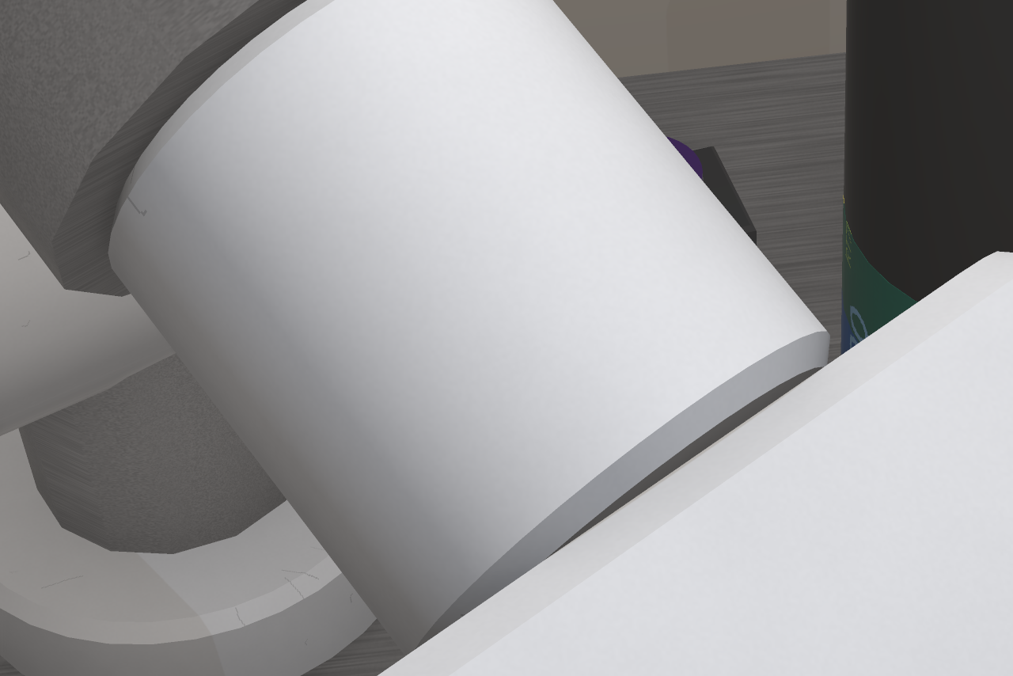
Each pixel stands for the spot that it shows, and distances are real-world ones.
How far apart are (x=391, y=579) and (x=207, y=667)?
36.3cm

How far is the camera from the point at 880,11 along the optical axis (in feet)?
1.559

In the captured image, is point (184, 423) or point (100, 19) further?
point (184, 423)

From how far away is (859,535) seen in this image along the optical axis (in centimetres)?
27.5

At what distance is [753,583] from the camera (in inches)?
10.58

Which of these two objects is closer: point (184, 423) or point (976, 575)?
point (976, 575)

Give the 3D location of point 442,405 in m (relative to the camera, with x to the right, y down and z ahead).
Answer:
(-0.007, 0.007, 0.269)

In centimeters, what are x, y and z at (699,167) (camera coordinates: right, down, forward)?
(4.3, -3.8, 55.0)

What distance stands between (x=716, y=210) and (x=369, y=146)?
0.043 m

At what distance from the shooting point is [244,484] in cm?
63.5

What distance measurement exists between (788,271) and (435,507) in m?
0.495

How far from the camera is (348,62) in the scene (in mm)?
276

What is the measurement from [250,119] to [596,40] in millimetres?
738

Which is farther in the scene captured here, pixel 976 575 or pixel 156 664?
pixel 156 664

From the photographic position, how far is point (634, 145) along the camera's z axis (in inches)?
11.19

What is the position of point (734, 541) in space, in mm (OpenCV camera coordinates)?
(25, 23, 270)

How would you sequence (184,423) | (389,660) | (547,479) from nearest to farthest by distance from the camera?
(547,479)
(184,423)
(389,660)

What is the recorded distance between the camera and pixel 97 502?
2.066 feet

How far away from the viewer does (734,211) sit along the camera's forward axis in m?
0.713

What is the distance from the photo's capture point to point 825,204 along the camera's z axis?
77.6cm

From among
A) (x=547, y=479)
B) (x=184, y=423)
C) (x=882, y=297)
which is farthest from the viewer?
(x=184, y=423)

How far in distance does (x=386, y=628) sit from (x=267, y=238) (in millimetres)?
49
